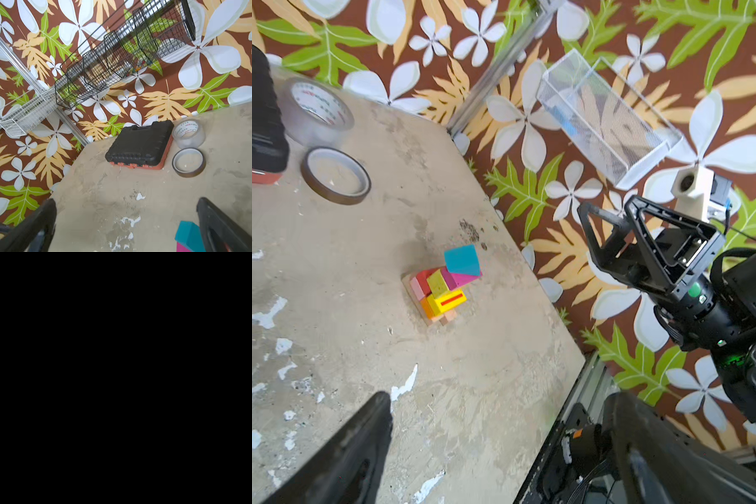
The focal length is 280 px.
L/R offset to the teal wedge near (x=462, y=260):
2.0 inches left.
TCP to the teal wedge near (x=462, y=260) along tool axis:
10.5 inches.
